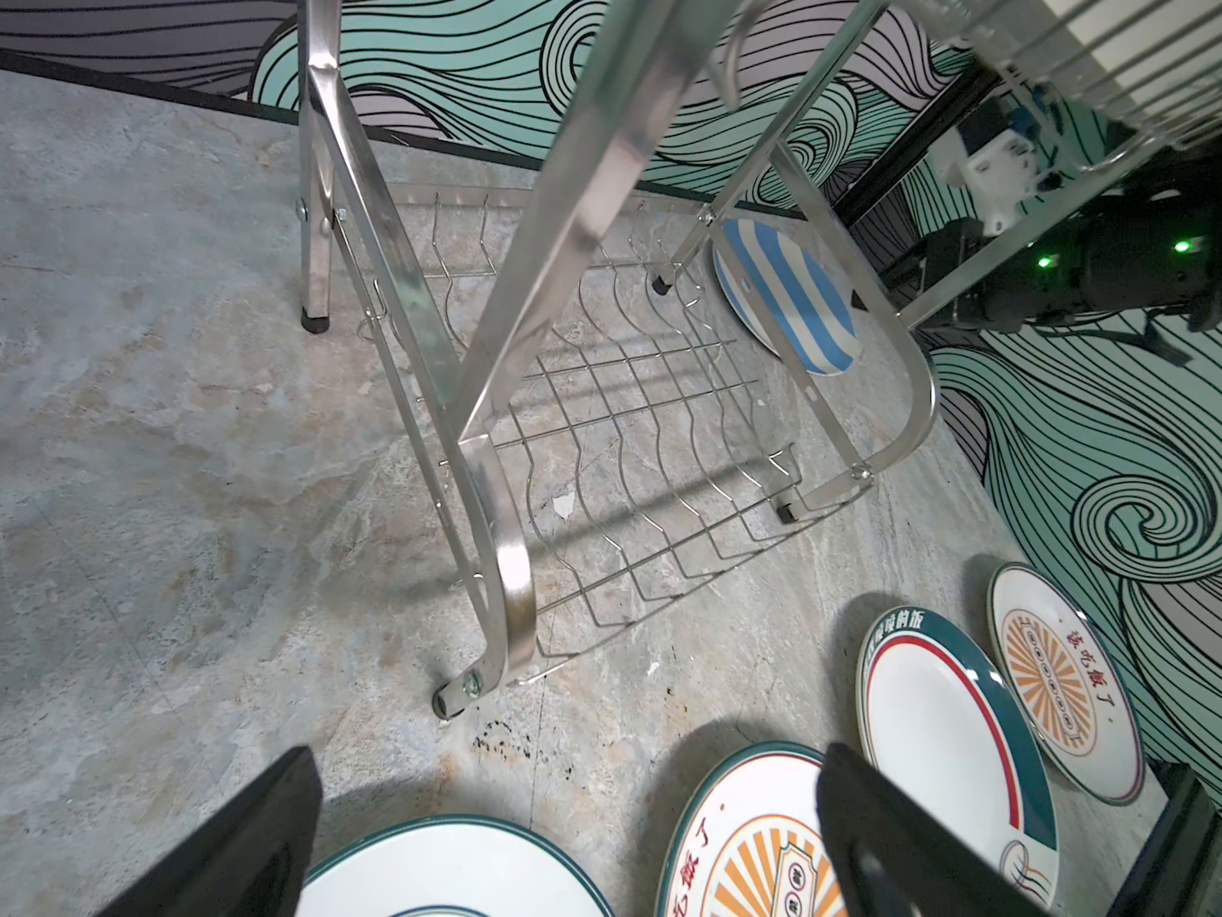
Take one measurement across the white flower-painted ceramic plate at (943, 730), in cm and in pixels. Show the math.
Real size ≈ 19.8 cm
Edge pixels: (862, 649), (1054, 818)
Apparent size = √((1054 − 862)² + (818 − 649)²) = 256 px
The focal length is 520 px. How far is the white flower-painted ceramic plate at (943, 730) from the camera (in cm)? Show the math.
Depth = focal length × real size ÷ apparent size = 520 × 19.8 ÷ 256 = 40.2 cm
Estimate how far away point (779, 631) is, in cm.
38.3
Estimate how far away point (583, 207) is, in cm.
9.5
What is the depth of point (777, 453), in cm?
46.5
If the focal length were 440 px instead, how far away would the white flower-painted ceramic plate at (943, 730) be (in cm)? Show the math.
Depth = focal length × real size ÷ apparent size = 440 × 19.8 ÷ 256 = 34.0 cm
